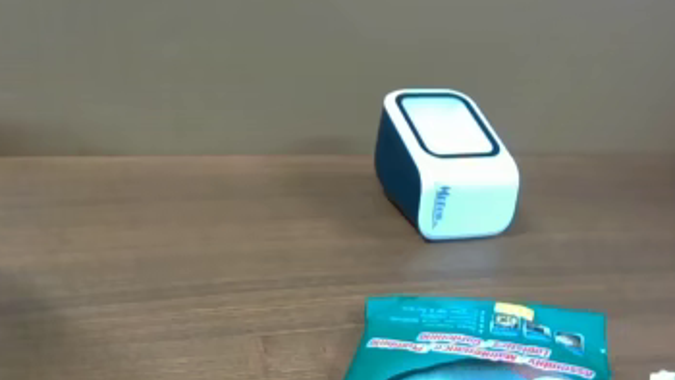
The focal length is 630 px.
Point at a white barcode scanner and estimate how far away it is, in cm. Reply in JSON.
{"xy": [448, 162], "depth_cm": 48.9}
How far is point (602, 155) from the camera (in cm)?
70.2
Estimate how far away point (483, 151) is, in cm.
50.6
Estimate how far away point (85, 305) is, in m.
0.407
